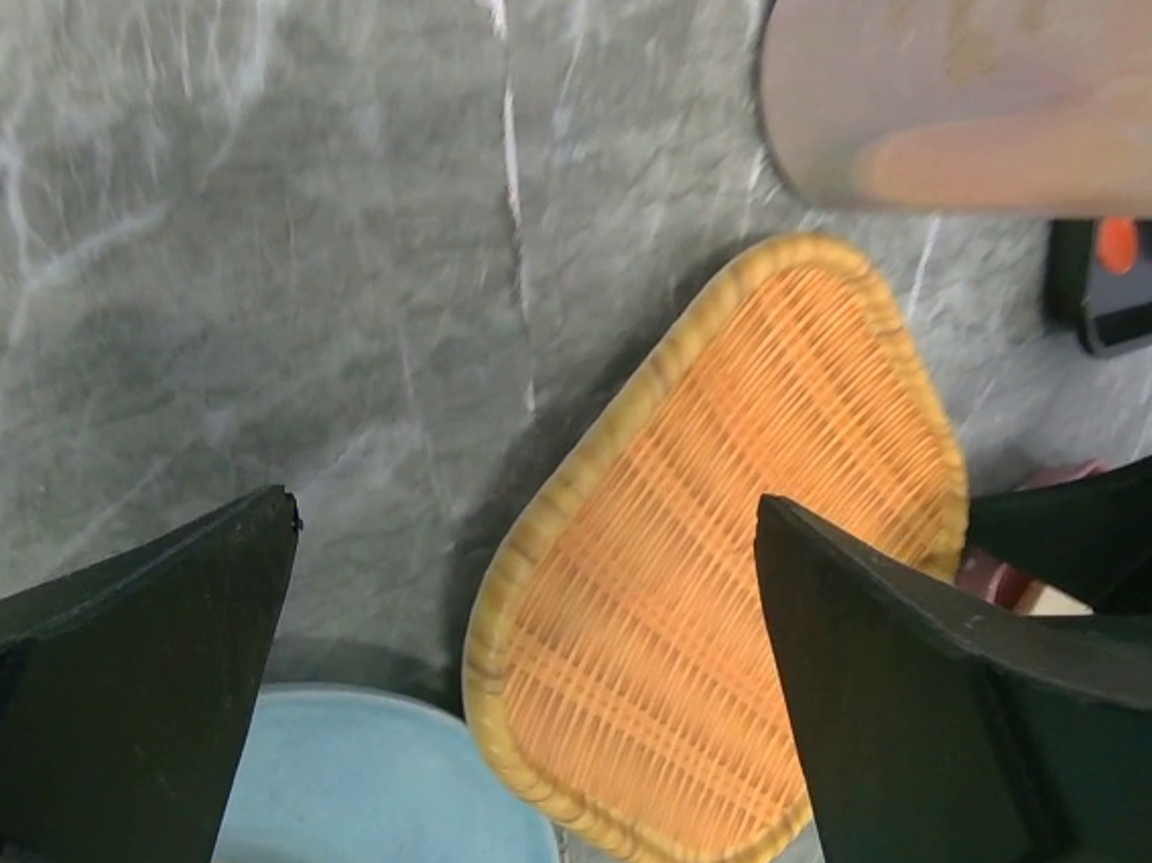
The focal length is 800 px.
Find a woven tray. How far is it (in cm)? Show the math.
Location: (624, 703)
Edge pixels: (569, 827), (887, 290)
Size in pixels = √((887 − 569)² + (827 − 290)²) = 624 px
True size ≈ 19.6 cm
Distance = focal length × true size / size in pixels = 800 × 19.6 / 624 = 25.1 cm
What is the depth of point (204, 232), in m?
0.166
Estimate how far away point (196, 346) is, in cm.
17.0
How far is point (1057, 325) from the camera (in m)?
0.396
